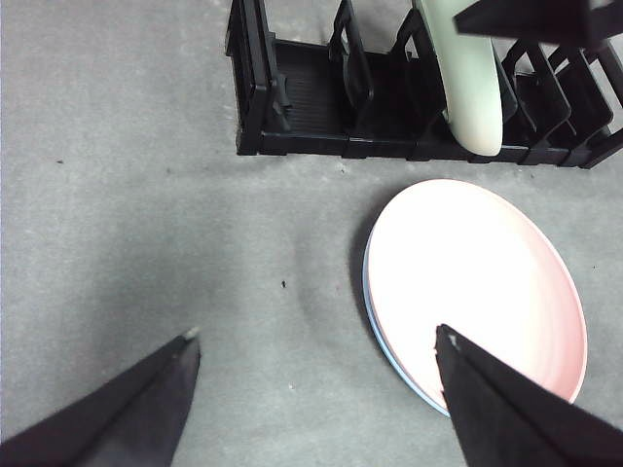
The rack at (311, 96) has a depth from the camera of sixteen inches.
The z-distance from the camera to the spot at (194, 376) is five inches.
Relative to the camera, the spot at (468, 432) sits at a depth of four inches.
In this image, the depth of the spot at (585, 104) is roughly eighteen inches.
